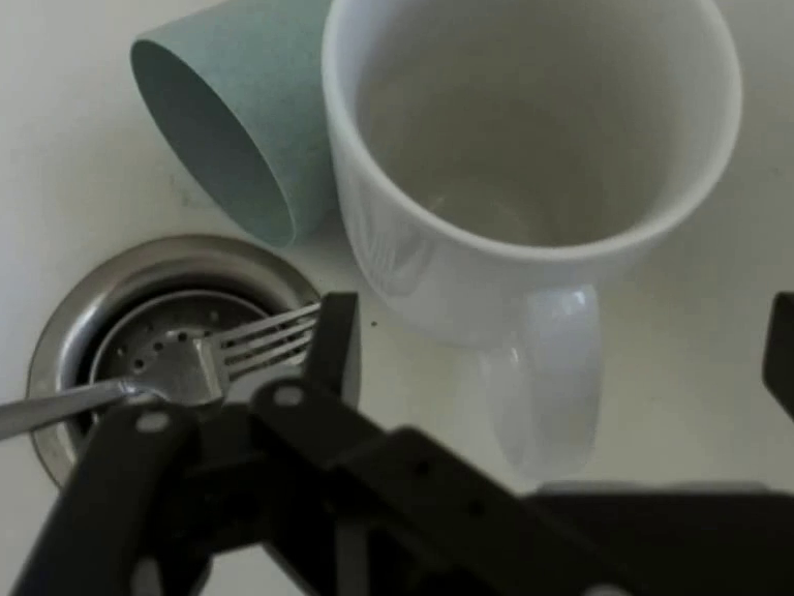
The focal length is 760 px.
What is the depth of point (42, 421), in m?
0.263
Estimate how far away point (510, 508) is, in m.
0.084
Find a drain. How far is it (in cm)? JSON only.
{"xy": [183, 287], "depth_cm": 28.9}
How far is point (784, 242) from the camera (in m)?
0.297
